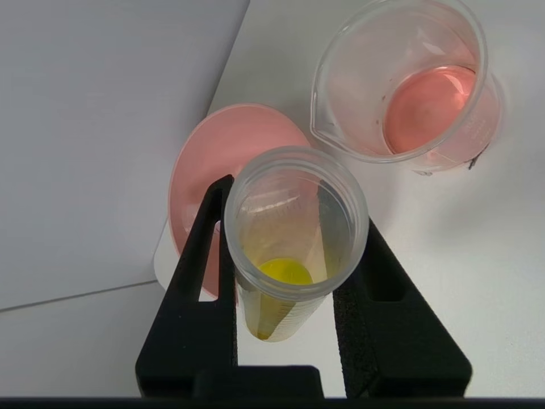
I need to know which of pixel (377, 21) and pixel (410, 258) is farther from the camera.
pixel (410, 258)
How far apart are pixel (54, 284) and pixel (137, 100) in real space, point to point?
around 19.7 cm
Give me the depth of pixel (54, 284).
around 34.5 cm
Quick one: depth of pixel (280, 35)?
around 33.7 cm
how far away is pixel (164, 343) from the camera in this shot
around 6.9 cm
